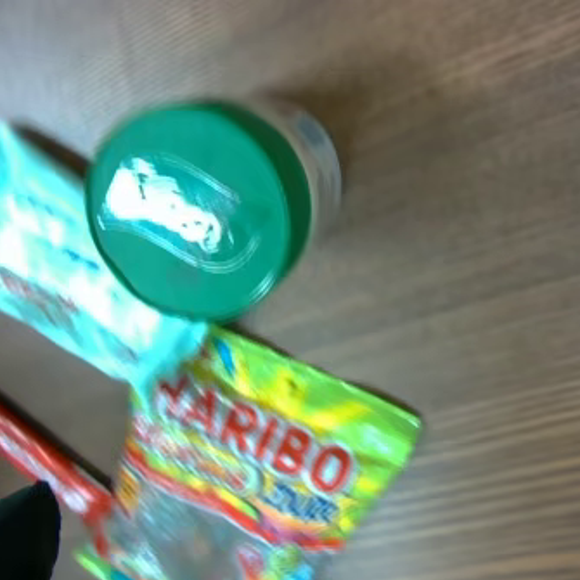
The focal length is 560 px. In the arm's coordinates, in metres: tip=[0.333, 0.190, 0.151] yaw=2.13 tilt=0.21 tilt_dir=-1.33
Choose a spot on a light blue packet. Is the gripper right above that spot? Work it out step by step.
Light blue packet: at (33, 270)
Spot straight below the gripper: (403, 259)
Offset right in the image ≈ -0.166 m
Offset up in the image ≈ -0.009 m
Image right, in the arm's axes = (cos(yaw), sin(yaw)) = (cos(2.13), sin(2.13)) = (-0.531, 0.848)
Image up, in the arm's axes = (-sin(yaw), cos(yaw)) = (-0.848, -0.531)
Move = offset right × image right + offset up × image up = -0.166 × (-0.531, 0.848) + (-0.009) × (-0.848, -0.531) = (0.096, -0.136) m
Target = tip + move = (0.333, 0.190) + (0.096, -0.136) = (0.429, 0.054) m
Distance to move = √(0.096² + (-0.136)²) = 0.166 m
Lined up (within 0.02 m)? 0.166 ≥ 0.02, so no
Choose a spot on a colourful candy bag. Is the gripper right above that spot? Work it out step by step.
Colourful candy bag: at (269, 451)
Spot straight below the gripper: (403, 259)
Offset right in the image ≈ -0.057 m
Offset up in the image ≈ -0.092 m
Image right, in the arm's axes = (cos(yaw), sin(yaw)) = (cos(2.13), sin(2.13)) = (-0.531, 0.848)
Image up, in the arm's axes = (-sin(yaw), cos(yaw)) = (-0.848, -0.531)
Move = offset right × image right + offset up × image up = -0.057 × (-0.531, 0.848) + (-0.092) × (-0.848, -0.531) = (0.108, 0.001) m
Target = tip + move = (0.333, 0.190) + (0.108, 0.001) = (0.441, 0.191) m
Distance to move = √(0.108² + 0.001²) = 0.108 m
Lined up (within 0.02 m)? 0.108 ≥ 0.02, so no
